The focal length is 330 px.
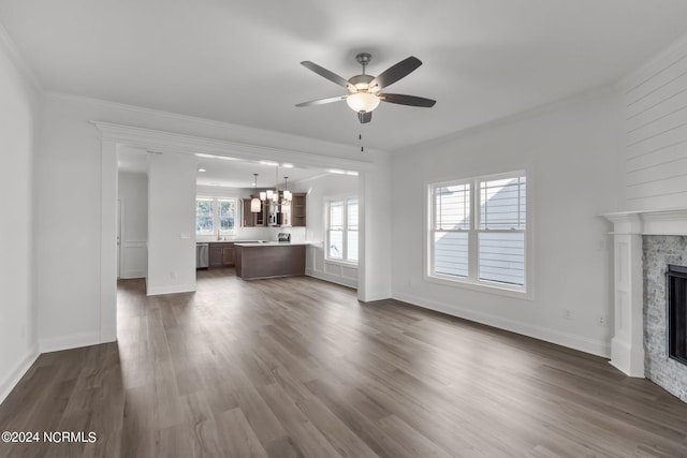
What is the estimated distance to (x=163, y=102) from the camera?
3.73 meters

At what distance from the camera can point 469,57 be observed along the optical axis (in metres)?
2.76

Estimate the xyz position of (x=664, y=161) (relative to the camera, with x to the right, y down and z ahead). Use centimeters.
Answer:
(274, -58, 279)

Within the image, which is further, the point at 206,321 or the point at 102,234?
the point at 206,321

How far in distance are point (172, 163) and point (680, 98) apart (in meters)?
7.27

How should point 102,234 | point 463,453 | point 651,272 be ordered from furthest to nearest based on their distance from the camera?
1. point 102,234
2. point 651,272
3. point 463,453

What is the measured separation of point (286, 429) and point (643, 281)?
3346 mm

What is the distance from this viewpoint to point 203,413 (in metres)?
2.34

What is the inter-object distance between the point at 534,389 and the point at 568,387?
31 cm

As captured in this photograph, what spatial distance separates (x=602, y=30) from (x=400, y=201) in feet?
12.6

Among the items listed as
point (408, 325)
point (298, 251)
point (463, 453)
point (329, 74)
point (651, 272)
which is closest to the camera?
point (463, 453)

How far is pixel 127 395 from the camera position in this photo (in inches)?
102

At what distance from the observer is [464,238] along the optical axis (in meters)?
4.94

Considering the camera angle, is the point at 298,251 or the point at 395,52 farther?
the point at 298,251

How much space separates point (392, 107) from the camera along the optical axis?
388cm

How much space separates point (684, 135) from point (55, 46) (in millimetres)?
5080

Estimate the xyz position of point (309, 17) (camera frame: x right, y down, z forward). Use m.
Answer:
(-0.23, -1.45, 2.24)

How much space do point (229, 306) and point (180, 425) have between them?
133 inches

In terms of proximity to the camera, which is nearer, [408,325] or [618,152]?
[618,152]

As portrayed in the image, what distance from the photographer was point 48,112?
3.52 metres

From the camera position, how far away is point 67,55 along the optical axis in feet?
9.07

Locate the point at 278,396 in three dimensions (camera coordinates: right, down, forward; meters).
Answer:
(-0.51, 1.32, 2.58)

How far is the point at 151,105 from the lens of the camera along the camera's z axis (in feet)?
12.6
